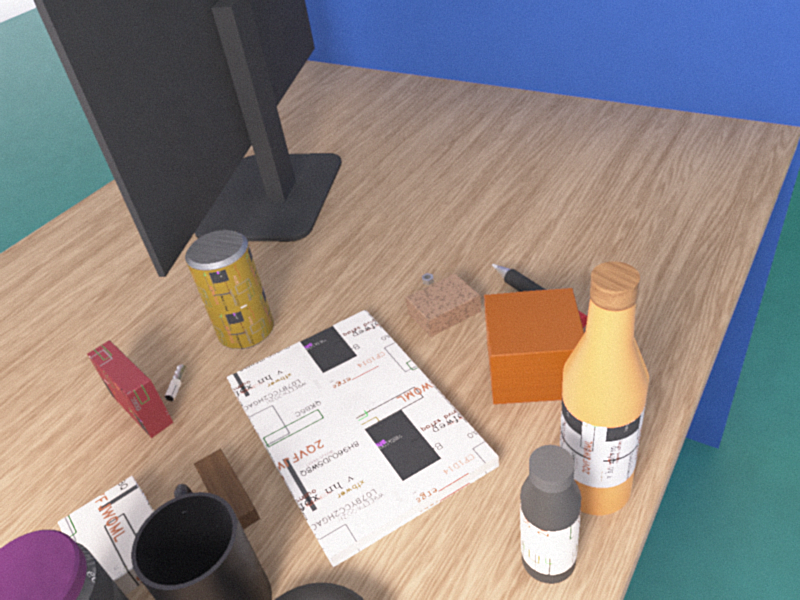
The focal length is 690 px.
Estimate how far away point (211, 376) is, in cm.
75.1
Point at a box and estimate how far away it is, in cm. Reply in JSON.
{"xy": [131, 388], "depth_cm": 65.7}
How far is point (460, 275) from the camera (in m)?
0.827
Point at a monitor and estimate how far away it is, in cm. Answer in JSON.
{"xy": [195, 113], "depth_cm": 78.3}
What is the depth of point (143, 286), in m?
0.889
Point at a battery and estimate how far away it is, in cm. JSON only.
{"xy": [175, 383], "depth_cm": 73.5}
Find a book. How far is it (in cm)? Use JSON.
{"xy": [358, 433], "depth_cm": 64.7}
